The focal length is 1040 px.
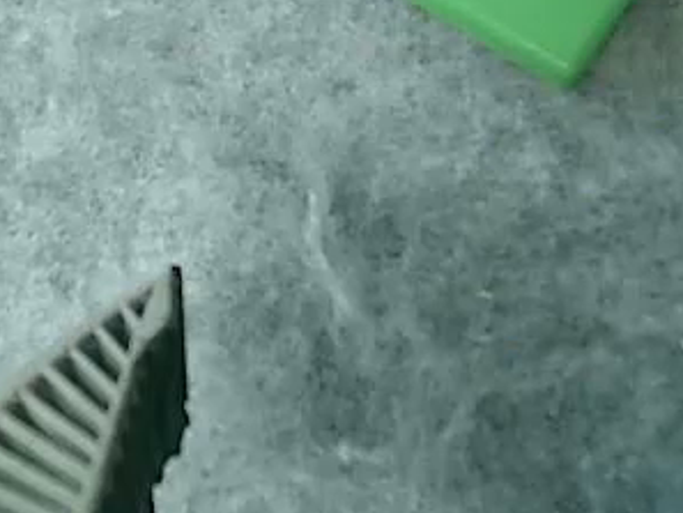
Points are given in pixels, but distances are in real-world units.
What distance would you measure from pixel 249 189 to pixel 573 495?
0.062m

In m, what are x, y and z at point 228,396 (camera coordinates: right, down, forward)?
(-0.017, 0.020, 0.153)

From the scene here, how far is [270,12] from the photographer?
0.518ft

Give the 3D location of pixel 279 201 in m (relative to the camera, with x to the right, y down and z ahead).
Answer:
(-0.009, -0.008, 0.155)

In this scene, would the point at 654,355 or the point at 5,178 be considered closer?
the point at 654,355

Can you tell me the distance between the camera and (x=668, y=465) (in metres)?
0.141

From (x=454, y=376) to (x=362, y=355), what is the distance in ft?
0.043

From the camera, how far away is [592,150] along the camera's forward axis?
14.7 centimetres

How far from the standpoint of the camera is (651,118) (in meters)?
0.146

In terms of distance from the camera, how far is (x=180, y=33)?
0.161 m

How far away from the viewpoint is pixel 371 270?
0.151m

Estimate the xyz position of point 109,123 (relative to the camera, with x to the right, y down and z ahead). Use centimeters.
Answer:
(-3.7, -2.1, 16.1)

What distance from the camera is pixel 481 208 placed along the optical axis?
5.86 inches

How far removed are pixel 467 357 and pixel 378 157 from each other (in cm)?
3.1

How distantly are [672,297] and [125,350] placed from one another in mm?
74

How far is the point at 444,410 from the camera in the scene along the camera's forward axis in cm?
14.7

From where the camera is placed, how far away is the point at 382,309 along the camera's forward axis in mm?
150

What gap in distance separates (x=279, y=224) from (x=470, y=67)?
36mm

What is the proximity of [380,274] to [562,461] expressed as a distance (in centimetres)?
3.5
